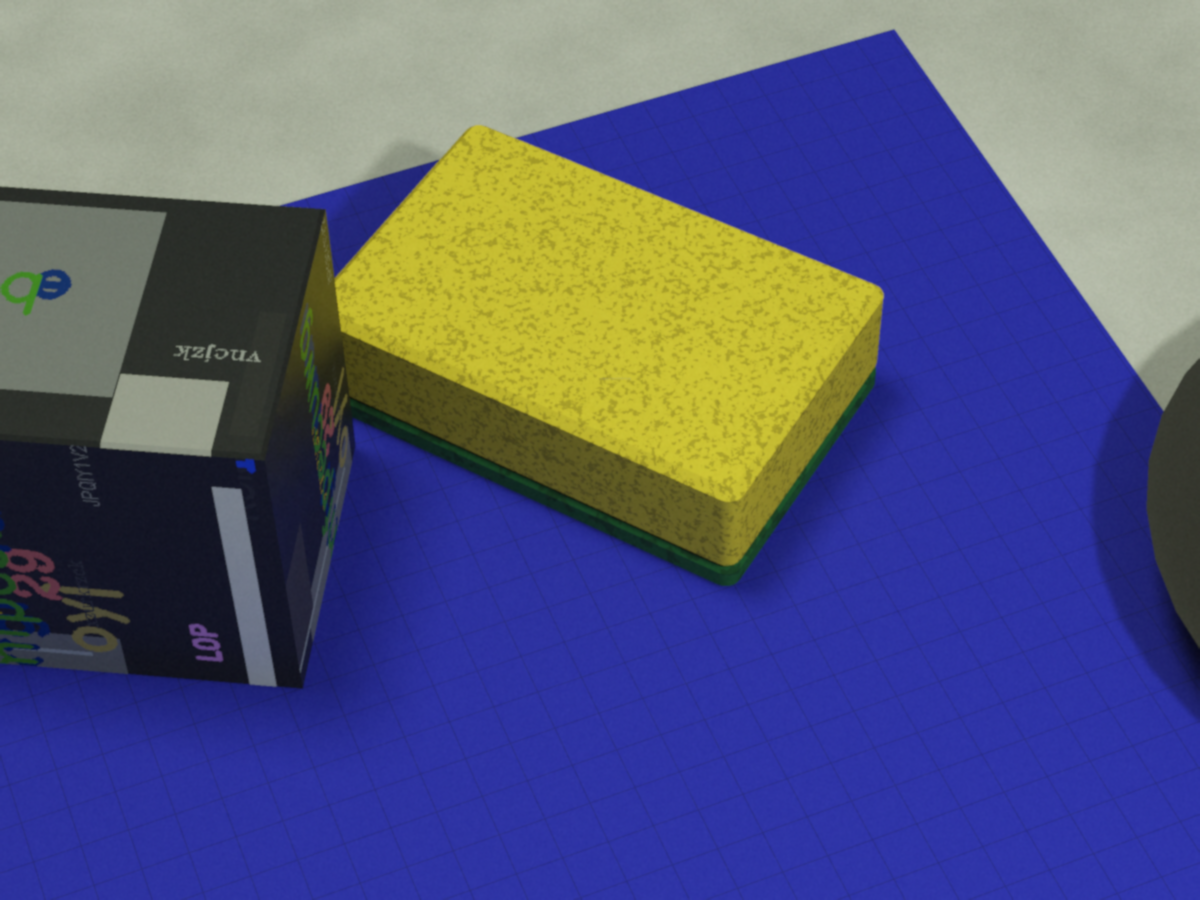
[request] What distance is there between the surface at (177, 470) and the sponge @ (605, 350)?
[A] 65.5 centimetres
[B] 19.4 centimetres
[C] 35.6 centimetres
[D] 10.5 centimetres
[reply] D
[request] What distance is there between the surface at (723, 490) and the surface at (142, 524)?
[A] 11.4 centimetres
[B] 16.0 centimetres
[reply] A
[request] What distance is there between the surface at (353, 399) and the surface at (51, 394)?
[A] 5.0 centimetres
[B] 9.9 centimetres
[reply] B
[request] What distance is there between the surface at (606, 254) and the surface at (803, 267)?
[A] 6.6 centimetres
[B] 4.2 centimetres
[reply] B
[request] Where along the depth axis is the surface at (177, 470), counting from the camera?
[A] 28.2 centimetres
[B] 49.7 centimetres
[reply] B
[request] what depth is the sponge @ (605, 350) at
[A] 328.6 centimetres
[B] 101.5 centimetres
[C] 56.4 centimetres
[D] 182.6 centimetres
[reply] C
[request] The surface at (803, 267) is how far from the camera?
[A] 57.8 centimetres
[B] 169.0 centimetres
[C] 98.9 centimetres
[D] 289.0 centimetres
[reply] A
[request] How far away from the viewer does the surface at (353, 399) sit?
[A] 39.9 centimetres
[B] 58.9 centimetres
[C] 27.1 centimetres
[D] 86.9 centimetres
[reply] B
